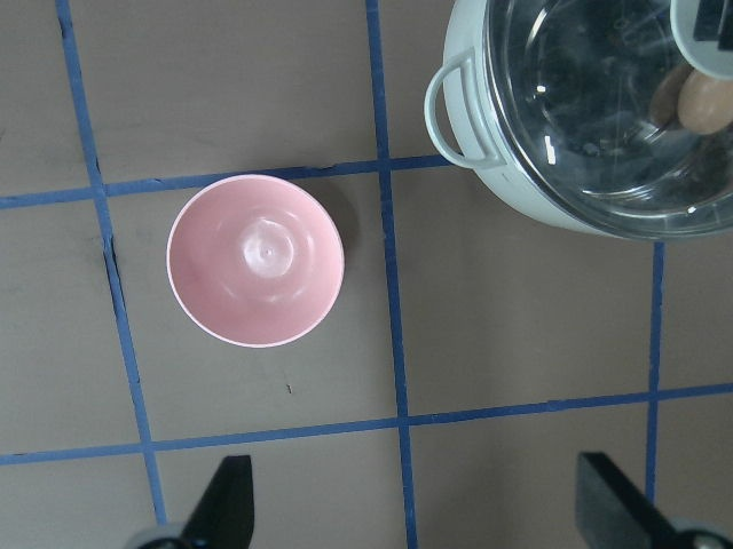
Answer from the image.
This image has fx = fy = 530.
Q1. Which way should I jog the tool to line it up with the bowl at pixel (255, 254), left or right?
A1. left

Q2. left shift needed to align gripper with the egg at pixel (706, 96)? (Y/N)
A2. N

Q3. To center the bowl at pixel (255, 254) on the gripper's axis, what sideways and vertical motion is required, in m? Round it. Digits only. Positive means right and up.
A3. -0.11, 0.05

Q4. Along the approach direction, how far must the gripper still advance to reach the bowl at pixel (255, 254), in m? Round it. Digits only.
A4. 0.29

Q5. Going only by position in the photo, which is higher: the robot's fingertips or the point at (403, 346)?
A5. the point at (403, 346)

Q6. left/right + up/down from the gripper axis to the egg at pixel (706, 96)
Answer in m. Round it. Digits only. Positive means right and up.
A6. 0.23, 0.16

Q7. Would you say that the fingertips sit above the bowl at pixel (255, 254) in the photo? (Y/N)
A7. N

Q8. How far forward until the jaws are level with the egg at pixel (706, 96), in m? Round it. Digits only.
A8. 0.23

